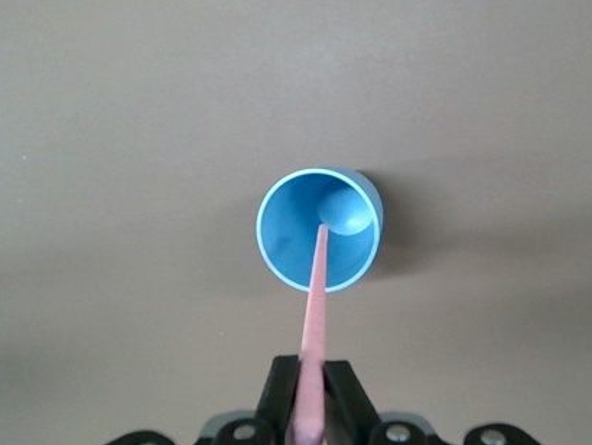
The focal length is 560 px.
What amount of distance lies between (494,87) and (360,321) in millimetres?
216

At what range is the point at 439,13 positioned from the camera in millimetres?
402

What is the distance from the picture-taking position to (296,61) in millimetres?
438

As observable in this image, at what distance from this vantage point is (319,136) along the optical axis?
17.51 inches

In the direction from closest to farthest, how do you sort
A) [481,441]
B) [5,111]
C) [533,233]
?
[481,441]
[533,233]
[5,111]

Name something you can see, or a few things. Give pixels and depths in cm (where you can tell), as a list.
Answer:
- cup [318,230]
- chopstick [316,331]: 18.0 cm

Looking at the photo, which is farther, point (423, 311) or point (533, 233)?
point (423, 311)

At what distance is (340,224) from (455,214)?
0.305 feet

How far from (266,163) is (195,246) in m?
0.10

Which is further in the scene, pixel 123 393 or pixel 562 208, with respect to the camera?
pixel 123 393

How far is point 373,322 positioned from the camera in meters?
0.46

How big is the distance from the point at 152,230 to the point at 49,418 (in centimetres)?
21.9

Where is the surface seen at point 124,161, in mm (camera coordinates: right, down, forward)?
(-145, -53, 493)

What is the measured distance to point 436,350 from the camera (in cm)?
45.3

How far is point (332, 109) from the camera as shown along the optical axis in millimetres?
438

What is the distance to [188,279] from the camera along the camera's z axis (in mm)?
499

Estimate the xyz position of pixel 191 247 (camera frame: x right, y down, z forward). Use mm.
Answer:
(-88, 21, 493)

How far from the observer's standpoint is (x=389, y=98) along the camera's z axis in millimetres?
425
